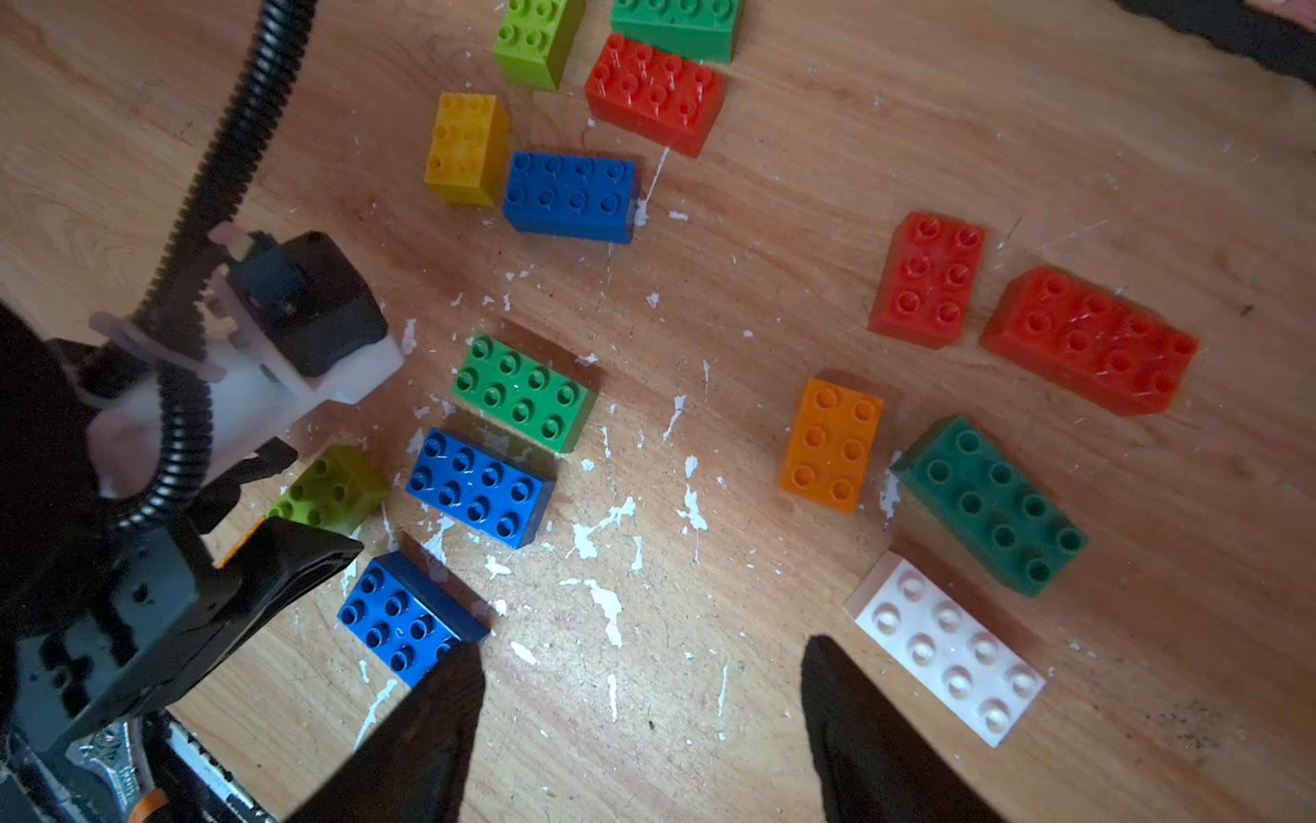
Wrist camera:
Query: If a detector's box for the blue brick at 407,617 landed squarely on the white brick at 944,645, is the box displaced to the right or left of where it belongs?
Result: Right.
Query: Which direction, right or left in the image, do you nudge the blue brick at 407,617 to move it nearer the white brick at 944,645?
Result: Right.
